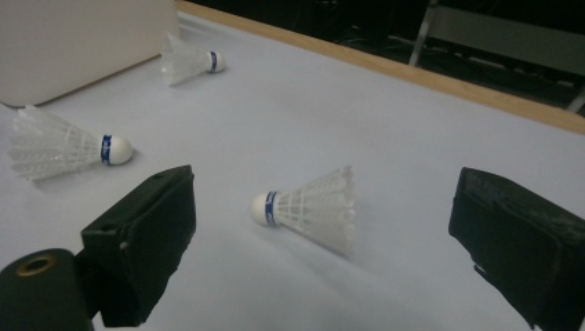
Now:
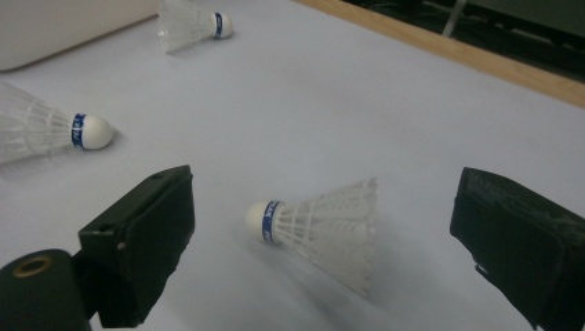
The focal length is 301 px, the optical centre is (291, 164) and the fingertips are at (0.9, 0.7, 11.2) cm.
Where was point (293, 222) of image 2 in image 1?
[289, 203]
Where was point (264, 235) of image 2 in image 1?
[267, 217]
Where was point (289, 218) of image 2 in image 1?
[286, 201]
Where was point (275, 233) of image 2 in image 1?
[275, 215]
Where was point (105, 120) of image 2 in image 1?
[127, 140]
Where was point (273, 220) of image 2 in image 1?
[274, 205]
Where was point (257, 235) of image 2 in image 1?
[261, 219]
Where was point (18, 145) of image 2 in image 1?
[58, 161]
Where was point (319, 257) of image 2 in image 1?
[311, 227]
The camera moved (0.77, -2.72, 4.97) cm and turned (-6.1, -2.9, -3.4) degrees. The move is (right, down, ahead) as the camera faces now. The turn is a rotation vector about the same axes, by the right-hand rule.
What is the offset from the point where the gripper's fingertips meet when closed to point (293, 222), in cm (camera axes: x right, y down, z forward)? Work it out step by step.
Match in image 1: (289, 203)
Lens distortion: small
Corrected for the turn = (289, 203) rotated by (6.1, 2.9, 3.4) degrees = (303, 171)
Parallax in y = 171 - 222 = -51 px
Pixels from centre = 171 - 164 = 7 px
Depth = (focal length * move down - pixels from centre * move ahead) / parallax = (301 * (-2.72) - 7 * 4.97) / (-51) = (-818.72 - 34.79) / (-51) = -853.51 / (-51) = 16.7 cm
Right of the camera = (x - centre x) * depth / focal length = (293 - 291) * 16.7 / 301 = 0.1 cm
Down from the camera = (y - centre y) * depth / focal length = (222 - 164) * 16.7 / 301 = 3.2 cm
Offset = (right, down, depth) - fingertips = (0.1, 3.2, 16.7) - (0.9, 0.7, 11.2) = (-0.8, 2.5, 5.5) cm
Between the fingers? no
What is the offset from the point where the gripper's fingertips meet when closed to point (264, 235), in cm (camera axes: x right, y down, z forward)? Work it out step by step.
Match in image 1: (267, 217)
Lens distortion: small
Corrected for the turn = (267, 217) rotated by (6.1, 2.9, 3.4) degrees = (280, 183)
Parallax in y = 183 - 235 = -52 px
Pixels from centre = 183 - 164 = 19 px
Depth = (focal length * move down - pixels from centre * move ahead) / parallax = (301 * (-2.72) - 19 * 4.97) / (-52) = (-818.72 - 94.43) / (-52) = -913.15 / (-52) = 17.6 cm
Right of the camera = (x - centre x) * depth / focal length = (264 - 291) * 17.6 / 301 = -1.6 cm
Down from the camera = (y - centre y) * depth / focal length = (235 - 164) * 17.6 / 301 = 4.2 cm
Offset = (right, down, depth) - fingertips = (-1.6, 4.2, 17.6) - (0.9, 0.7, 11.2) = (-2.5, 3.5, 6.4) cm
Between the fingers? no
